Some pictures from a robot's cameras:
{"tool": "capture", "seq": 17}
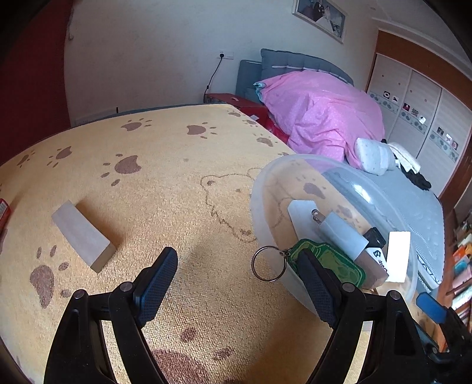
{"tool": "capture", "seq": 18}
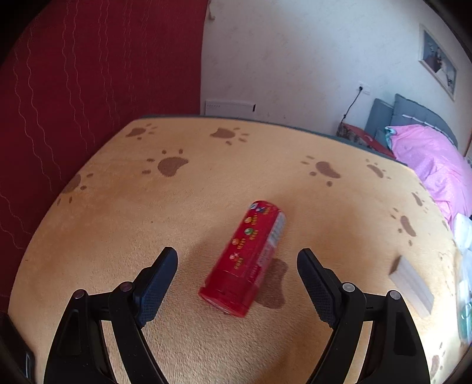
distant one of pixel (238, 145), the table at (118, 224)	pixel (238, 145)
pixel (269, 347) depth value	0.094 m
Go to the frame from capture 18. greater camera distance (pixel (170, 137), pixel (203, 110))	pixel (203, 110)
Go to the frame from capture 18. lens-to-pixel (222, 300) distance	0.094 m
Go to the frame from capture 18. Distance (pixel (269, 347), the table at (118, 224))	0.168 m
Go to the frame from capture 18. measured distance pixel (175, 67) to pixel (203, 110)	0.813 m
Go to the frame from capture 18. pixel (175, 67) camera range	0.602 m
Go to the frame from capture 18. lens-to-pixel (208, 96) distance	1.312 m
